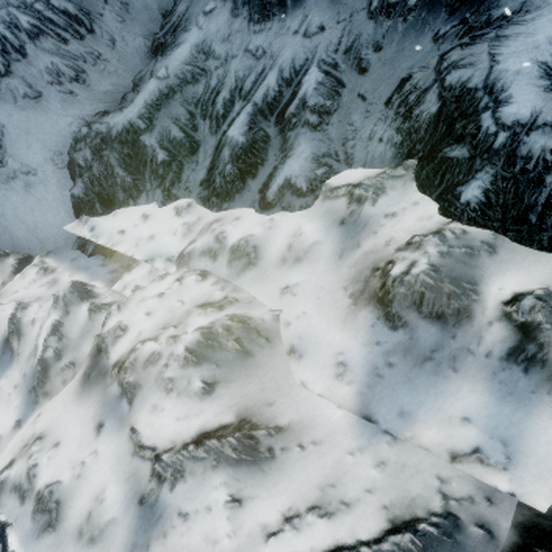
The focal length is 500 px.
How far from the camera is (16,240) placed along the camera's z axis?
41.2 feet

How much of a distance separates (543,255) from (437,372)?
74.9 inches

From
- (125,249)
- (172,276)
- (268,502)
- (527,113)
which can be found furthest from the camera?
(125,249)

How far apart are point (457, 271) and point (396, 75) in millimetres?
3977

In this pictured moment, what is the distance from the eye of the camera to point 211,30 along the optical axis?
11.7m

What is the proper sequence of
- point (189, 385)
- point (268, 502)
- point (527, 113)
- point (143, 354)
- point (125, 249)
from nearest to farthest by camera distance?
1. point (268, 502)
2. point (527, 113)
3. point (189, 385)
4. point (143, 354)
5. point (125, 249)

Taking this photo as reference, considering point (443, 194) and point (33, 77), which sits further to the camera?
point (33, 77)

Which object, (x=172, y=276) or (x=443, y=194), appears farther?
(x=172, y=276)

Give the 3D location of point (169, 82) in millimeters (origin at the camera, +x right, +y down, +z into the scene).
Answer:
(-2538, -4509, 11603)

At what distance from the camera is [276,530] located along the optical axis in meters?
5.39

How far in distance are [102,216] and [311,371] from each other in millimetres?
7232

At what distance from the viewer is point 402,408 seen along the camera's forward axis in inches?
243

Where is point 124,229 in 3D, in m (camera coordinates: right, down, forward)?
(-3.45, -1.04, 10.94)

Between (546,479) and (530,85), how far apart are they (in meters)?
4.57

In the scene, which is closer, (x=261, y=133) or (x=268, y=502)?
(x=268, y=502)

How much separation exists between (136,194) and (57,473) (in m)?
6.44

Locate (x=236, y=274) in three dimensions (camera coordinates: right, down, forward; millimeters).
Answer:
(-719, -14, 8630)

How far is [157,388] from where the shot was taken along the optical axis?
725cm

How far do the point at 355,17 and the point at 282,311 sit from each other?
5702mm

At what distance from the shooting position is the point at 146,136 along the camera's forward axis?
11435mm

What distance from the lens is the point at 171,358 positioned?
7366mm

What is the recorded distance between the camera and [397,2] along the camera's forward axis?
9.06 meters

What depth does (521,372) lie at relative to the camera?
19.1 feet
